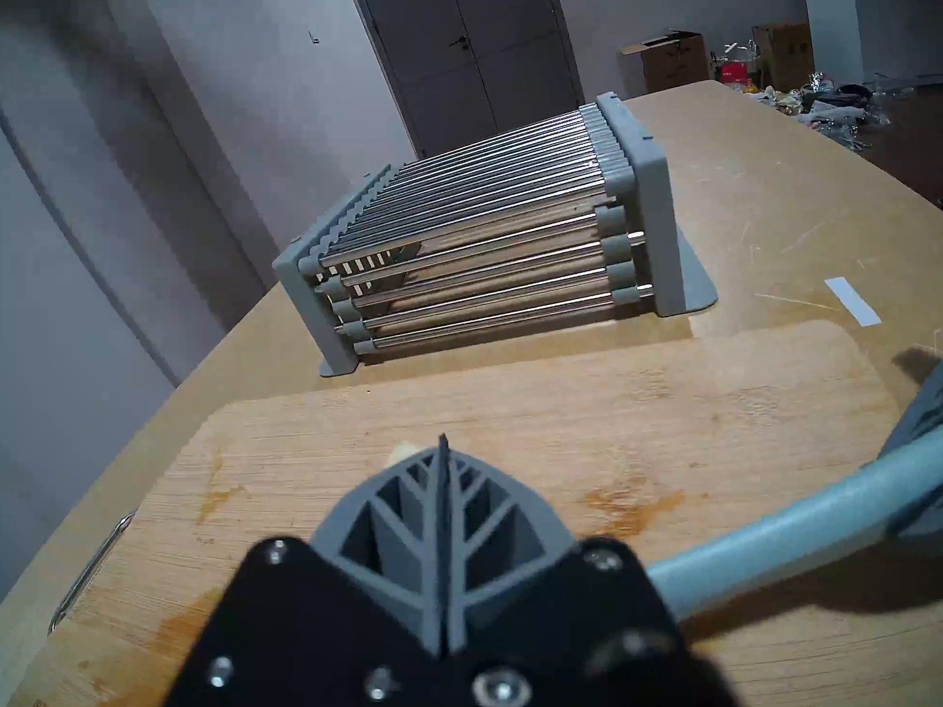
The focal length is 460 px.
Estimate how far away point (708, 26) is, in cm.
321.3
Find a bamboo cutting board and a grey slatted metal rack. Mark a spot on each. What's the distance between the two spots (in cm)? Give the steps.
Bamboo cutting board: pixel (660, 447), depth ≈ 16.5 cm
Grey slatted metal rack: pixel (532, 262), depth ≈ 25.6 cm
Difference across the image ≈ 8.6 cm
Depth difference = 25.6 - 16.5 = 9.1 cm
Straight-line distance = √(difference across the image² + depth difference²) = √(8.6² + 9.1²) = 12.5 cm
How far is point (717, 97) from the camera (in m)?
0.590
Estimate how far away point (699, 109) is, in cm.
56.9
